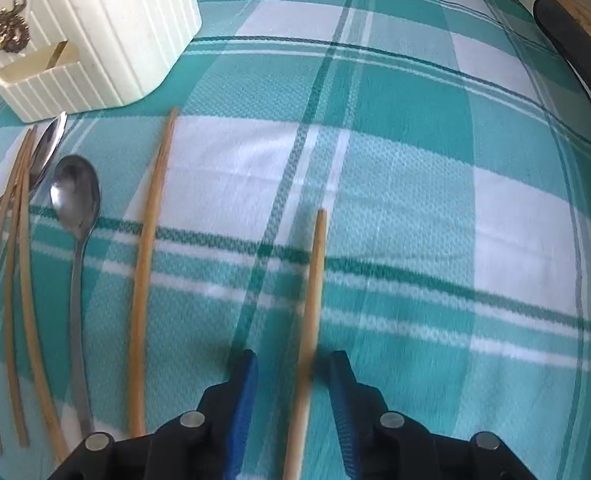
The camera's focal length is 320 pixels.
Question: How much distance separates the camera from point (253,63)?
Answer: 19.8cm

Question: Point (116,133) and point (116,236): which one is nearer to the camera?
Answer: point (116,236)

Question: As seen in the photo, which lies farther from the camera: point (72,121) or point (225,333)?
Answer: point (72,121)

